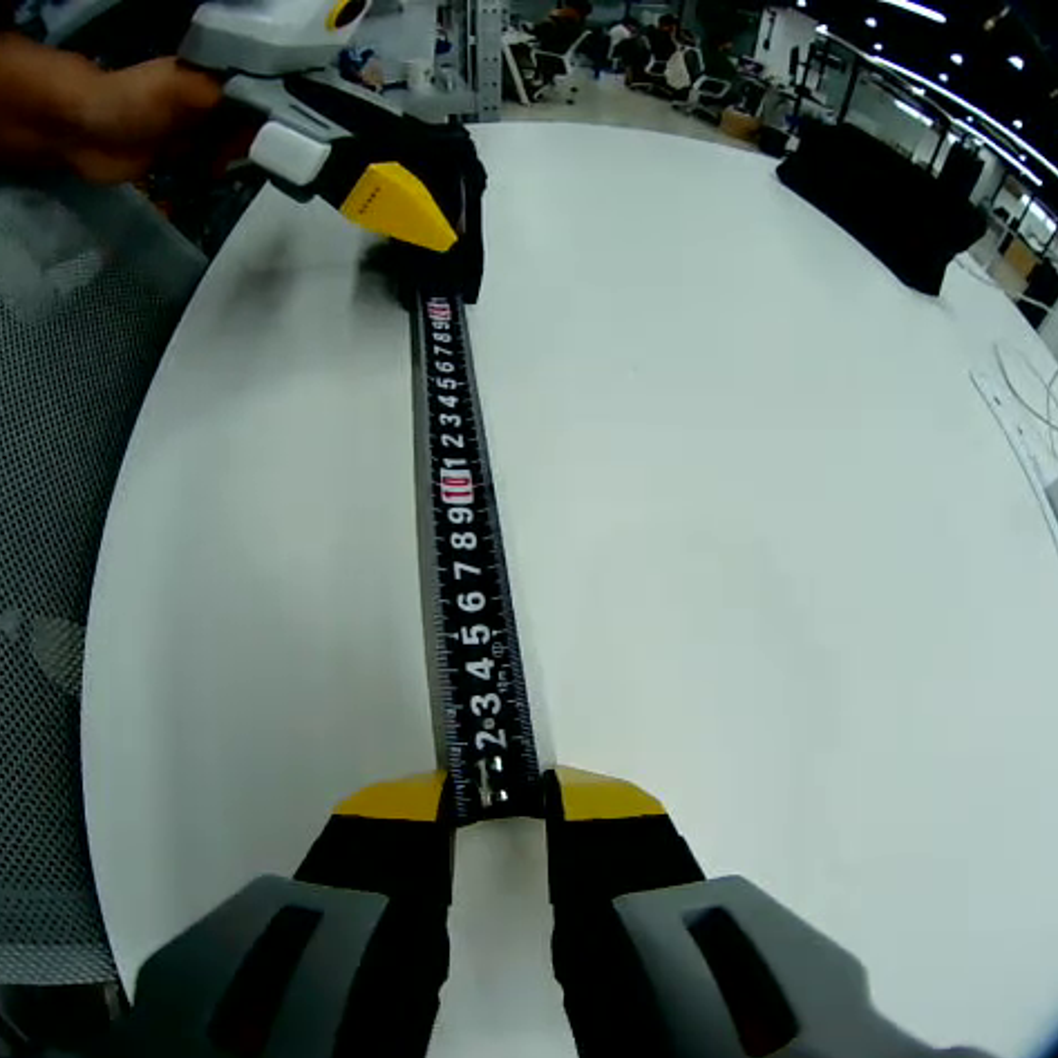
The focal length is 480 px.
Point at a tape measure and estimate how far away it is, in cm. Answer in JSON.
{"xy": [479, 687], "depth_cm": 12.3}
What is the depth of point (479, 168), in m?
0.164
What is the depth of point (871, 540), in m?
0.156
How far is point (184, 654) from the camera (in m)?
0.142
